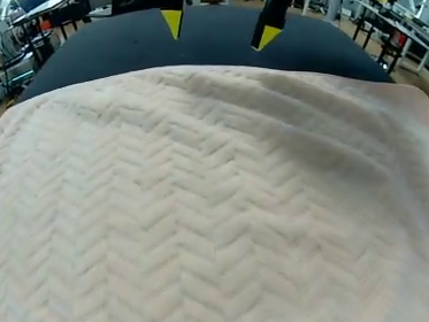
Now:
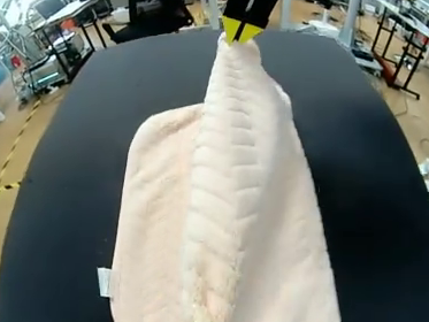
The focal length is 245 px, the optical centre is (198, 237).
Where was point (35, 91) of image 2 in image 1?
[9, 90]
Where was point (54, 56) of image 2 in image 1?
[31, 53]
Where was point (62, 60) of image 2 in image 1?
[38, 56]
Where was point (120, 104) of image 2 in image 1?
[118, 55]
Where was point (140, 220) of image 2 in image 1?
[159, 156]
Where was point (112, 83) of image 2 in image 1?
[106, 42]
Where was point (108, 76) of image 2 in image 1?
[101, 37]
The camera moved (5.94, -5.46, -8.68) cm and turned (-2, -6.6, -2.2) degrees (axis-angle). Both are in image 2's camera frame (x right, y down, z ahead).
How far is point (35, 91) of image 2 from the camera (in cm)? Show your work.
In image 1: (9, 90)
Lens distortion: too large to triangulate
Depth by eye ≈ 154.2 cm
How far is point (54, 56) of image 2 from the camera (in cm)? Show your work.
In image 1: (31, 53)
Lens distortion: too large to triangulate
Depth by eye ≈ 134.9 cm
